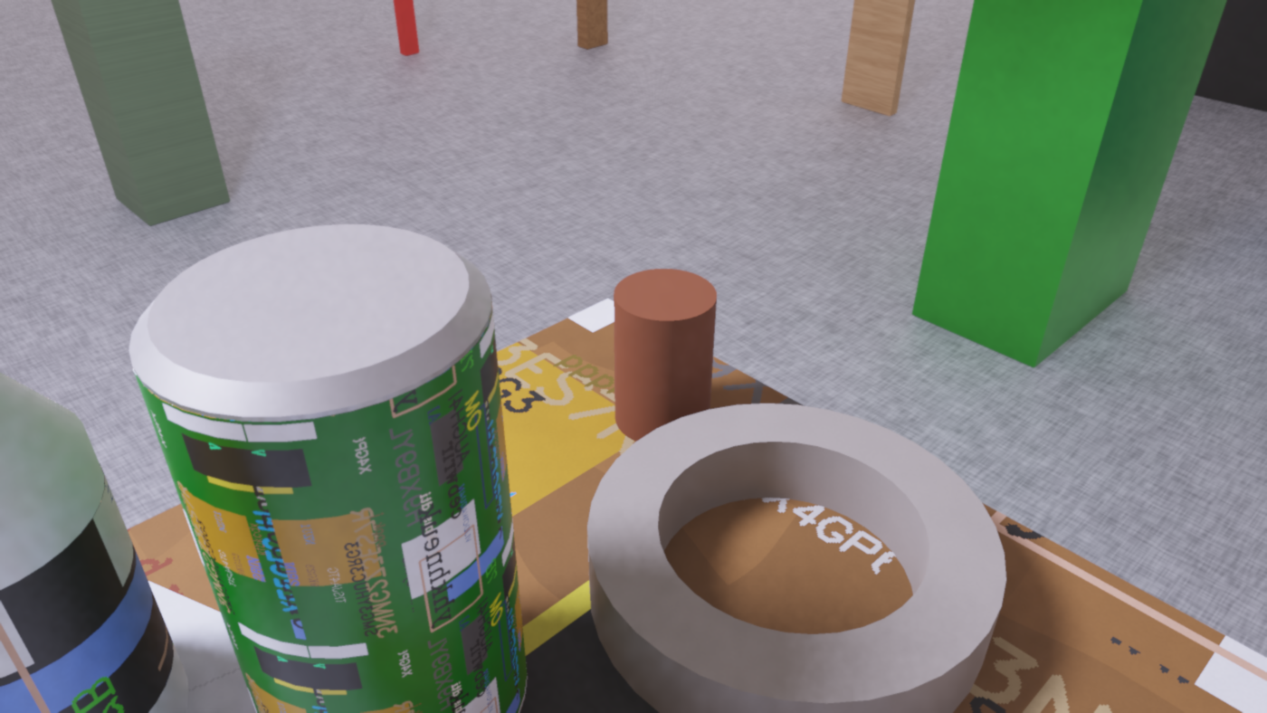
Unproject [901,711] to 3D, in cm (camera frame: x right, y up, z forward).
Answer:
(6.5, -8.6, 22.8)

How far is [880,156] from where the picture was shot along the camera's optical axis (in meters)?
2.447

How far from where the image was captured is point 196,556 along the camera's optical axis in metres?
0.290

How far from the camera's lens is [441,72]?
3007 mm

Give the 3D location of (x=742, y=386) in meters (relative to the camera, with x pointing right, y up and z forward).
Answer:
(0.042, -0.012, 0.365)

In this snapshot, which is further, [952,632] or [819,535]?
[819,535]

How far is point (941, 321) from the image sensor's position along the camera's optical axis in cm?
175.5

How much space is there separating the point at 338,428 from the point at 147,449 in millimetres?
1493

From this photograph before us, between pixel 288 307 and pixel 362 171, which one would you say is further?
pixel 362 171

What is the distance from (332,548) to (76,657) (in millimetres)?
78

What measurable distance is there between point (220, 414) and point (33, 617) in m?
0.078

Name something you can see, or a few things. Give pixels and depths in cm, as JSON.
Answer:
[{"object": "cylinder", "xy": [662, 348], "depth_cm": 31.1}, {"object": "can", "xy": [344, 468], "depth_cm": 16.2}]

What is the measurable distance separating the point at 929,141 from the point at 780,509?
2.432 metres

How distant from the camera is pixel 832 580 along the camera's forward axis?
0.283 metres

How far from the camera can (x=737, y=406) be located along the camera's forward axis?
1.032 feet

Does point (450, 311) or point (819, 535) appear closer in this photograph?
point (450, 311)

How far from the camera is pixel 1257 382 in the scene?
162.5 cm

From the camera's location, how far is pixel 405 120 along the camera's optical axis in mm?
2653
